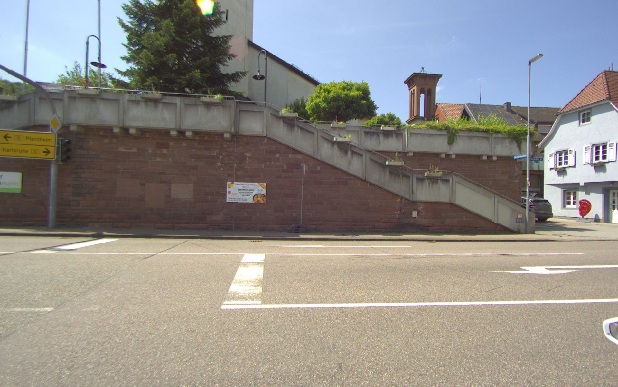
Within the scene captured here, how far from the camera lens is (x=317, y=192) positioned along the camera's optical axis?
14.5m

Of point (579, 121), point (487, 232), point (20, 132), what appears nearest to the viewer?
point (20, 132)

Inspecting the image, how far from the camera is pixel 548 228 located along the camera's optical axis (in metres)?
17.0

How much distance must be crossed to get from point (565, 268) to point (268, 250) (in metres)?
6.89

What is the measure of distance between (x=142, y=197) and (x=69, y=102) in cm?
442

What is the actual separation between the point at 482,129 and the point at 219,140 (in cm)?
1449

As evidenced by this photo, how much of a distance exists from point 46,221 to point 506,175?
911 inches

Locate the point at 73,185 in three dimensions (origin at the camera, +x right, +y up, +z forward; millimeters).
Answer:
(-9834, 418, 13077)

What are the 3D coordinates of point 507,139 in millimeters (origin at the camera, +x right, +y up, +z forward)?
(11310, 3136, 18238)

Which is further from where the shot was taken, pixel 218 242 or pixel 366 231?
pixel 366 231

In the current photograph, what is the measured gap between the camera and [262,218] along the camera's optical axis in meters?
14.1

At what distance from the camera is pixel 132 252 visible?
7745mm

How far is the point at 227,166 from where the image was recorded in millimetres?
13876

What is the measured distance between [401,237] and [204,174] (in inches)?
343

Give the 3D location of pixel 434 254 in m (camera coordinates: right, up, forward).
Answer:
(3.23, -1.49, 8.34)

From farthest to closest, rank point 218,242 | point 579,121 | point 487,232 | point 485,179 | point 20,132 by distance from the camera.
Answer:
point 579,121 > point 485,179 > point 487,232 > point 20,132 > point 218,242

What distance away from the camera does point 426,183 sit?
49.2 feet

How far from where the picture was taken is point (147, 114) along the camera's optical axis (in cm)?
1285

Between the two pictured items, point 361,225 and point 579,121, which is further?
point 579,121

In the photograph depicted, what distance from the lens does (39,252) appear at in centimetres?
735

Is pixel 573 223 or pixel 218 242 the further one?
pixel 573 223

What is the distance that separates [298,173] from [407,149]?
271 inches

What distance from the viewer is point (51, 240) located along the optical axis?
9.70 metres
